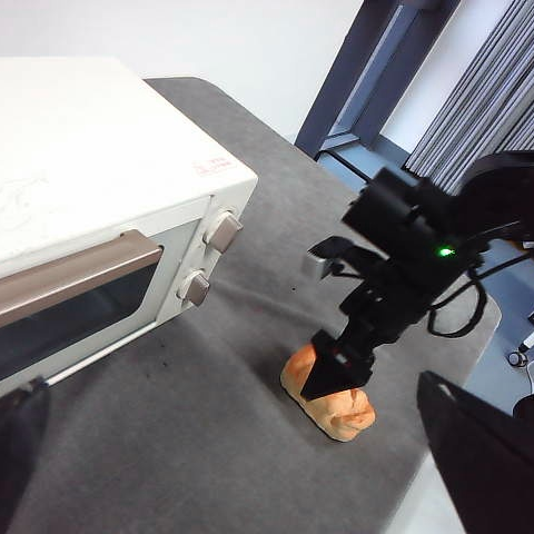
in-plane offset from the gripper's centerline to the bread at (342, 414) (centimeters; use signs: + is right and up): [+10.6, -24.5]
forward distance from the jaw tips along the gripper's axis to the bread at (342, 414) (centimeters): 31.9
